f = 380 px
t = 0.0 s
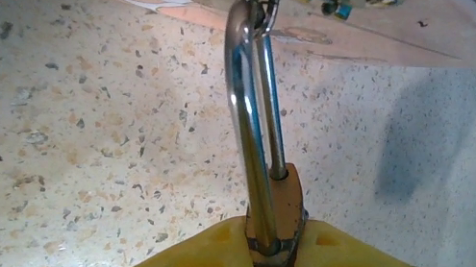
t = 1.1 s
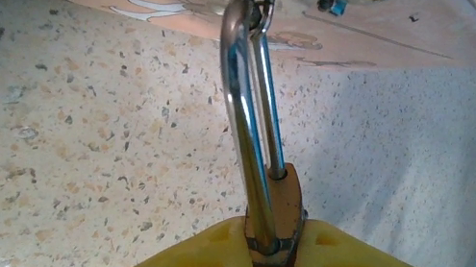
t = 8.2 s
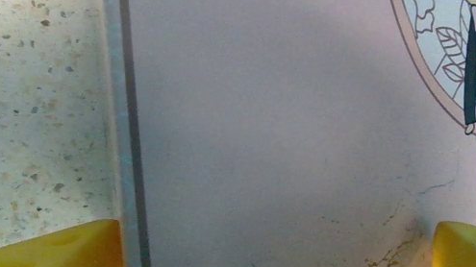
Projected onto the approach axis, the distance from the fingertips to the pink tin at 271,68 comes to 1.2 cm.
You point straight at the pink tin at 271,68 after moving 0.1 cm to the left and 4.2 cm up.
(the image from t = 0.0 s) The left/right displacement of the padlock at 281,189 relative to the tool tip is 0.1 cm to the right.
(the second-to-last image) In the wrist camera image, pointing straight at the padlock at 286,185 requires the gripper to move up.
